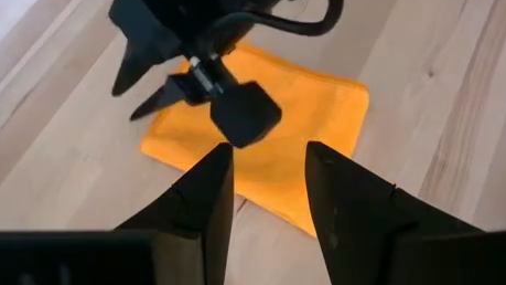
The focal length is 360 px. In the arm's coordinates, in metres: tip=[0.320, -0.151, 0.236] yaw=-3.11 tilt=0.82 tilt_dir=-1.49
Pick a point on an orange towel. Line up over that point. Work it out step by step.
Orange towel: at (318, 113)
Where the gripper would land: (259, 240)
Gap right in the image ~ 0.064 m
Gap up in the image ~ 0.121 m
Image right, in the arm's axes = (cos(yaw), sin(yaw)) = (cos(-3.11), sin(-3.11)) = (-1.000, -0.032)
Image up, in the arm's axes = (-sin(yaw), cos(yaw)) = (0.032, -1.000)
Move = gap right * image right + gap up * image up = 0.064 * (-1.000, -0.032) + 0.121 * (0.032, -1.000) = (-0.060, -0.123) m
Target = tip + move = (0.320, -0.151) + (-0.060, -0.123) = (0.260, -0.274) m
Distance to move = sqrt((-0.060)**2 + (-0.123)**2) = 0.137 m
Already lined up (within 0.02 m)? 0.137 >= 0.02, so no
